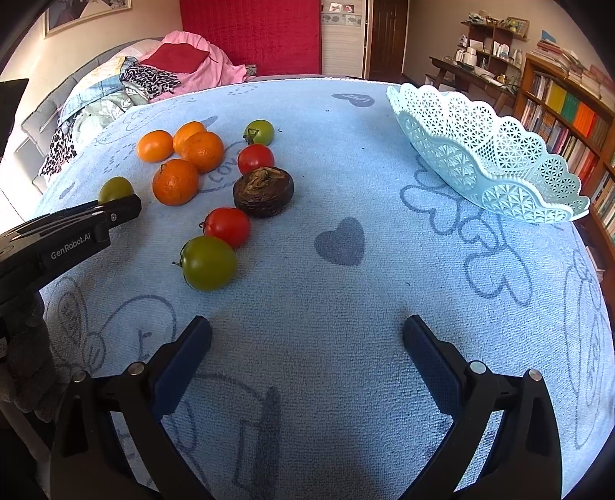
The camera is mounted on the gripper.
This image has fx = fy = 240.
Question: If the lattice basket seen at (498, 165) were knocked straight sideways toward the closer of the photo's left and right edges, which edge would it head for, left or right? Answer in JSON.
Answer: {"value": "right"}

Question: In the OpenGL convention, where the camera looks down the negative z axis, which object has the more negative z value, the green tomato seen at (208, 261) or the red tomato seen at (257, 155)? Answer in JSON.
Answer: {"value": "the red tomato"}

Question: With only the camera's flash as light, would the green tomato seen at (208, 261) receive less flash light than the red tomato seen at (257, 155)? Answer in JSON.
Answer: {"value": "no"}

